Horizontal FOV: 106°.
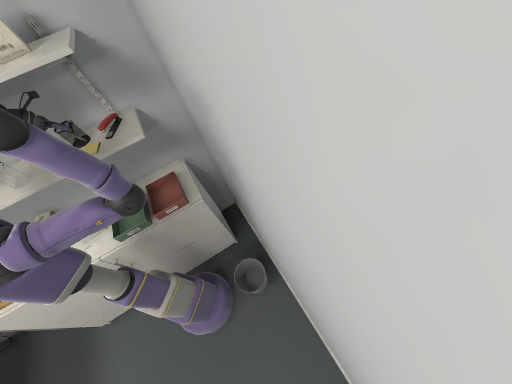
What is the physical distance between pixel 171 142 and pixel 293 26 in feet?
4.476

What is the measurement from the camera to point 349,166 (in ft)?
0.405

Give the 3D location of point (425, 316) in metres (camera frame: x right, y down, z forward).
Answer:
(0.119, 0.087, 0.137)

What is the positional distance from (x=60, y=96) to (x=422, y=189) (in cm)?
132.8

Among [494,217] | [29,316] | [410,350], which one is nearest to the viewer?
[494,217]

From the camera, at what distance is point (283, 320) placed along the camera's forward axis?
4.884 feet

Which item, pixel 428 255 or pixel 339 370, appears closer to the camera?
pixel 428 255

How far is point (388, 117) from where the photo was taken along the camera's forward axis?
83 millimetres

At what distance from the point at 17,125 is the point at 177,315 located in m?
1.119

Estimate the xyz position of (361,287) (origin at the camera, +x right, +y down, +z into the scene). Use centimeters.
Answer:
(11.6, 10.5, 21.5)

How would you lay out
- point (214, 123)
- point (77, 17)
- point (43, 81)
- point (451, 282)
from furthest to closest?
point (43, 81), point (77, 17), point (214, 123), point (451, 282)

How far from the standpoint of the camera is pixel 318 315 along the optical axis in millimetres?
802

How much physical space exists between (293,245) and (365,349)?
0.734ft

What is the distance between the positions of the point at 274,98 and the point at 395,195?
4.54 inches

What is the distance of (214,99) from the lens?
0.371m

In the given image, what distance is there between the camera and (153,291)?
923mm

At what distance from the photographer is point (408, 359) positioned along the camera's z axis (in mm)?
205

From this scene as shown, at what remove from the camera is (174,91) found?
110.9 centimetres

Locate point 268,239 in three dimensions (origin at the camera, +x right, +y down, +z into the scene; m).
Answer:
(0.065, 0.245, 1.007)

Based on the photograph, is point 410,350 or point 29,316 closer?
point 410,350

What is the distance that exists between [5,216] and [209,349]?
1.547 metres

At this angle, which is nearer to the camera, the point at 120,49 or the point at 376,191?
the point at 376,191

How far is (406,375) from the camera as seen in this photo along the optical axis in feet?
0.779
